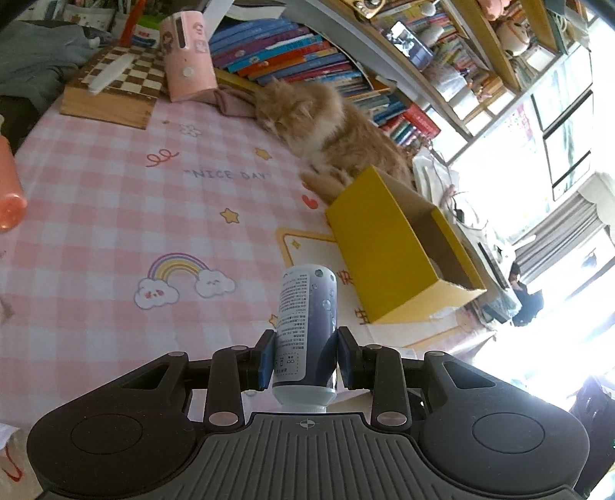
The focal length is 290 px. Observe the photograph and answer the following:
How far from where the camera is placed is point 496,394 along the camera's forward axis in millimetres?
61

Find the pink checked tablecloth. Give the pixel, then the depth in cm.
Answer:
(115, 199), 24.6 cm

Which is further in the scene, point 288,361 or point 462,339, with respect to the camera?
point 462,339

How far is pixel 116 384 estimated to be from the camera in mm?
65

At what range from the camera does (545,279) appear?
2.842 meters

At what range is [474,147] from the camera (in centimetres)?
89.1

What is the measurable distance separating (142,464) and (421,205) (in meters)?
0.593

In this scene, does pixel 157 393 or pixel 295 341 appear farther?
pixel 295 341

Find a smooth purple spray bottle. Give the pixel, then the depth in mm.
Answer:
(305, 326), 129 mm

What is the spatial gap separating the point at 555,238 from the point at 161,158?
412.5 centimetres

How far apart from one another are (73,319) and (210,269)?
14.7 cm

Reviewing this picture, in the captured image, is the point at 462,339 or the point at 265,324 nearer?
the point at 265,324

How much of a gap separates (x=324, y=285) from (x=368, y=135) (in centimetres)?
54.9

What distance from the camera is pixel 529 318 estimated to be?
2264 millimetres

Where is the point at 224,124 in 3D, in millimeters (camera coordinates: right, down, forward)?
(-156, -258, 468)

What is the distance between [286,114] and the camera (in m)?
0.516

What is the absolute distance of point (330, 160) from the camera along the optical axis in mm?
559

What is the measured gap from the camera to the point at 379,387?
0.243 ft

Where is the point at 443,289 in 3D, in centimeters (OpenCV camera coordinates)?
(17.6, 3.2, 34.8)
